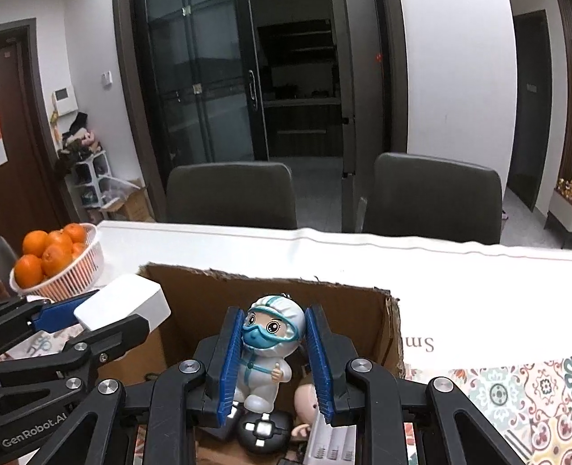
[request] Is the spot at (208, 144) more distant from the camera than 50 in?
[reply] Yes.
[request] distance camera the spot at (233, 216)
Answer in a sentence.
[reply] Along the camera's viewing axis, the spot at (233, 216) is 25.9 in out.
[request] please estimate depth for the spot at (477, 79)
Answer in a sentence.
[reply] The image puts the spot at (477, 79) at a depth of 34.8 in.
[request] When you look at this photo, can you tell me which of the two, the spot at (177, 276) or the spot at (102, 246), is positioned farther away from the camera that took it? Answer in a sentence.
[reply] Between the spot at (177, 276) and the spot at (102, 246), the object deeper in the scene is the spot at (102, 246).
